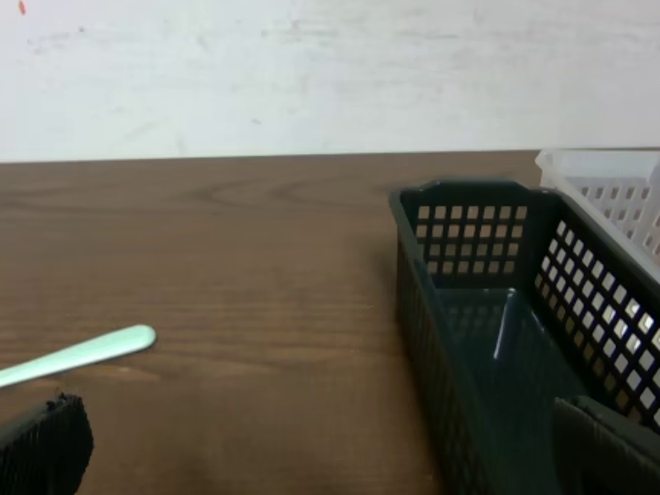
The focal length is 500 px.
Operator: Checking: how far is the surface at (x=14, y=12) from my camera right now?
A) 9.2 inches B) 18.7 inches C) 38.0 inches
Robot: B) 18.7 inches
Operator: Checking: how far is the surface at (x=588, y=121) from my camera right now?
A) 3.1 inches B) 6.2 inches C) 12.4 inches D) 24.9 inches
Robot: D) 24.9 inches
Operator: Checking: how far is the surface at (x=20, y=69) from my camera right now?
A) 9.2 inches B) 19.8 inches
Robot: B) 19.8 inches
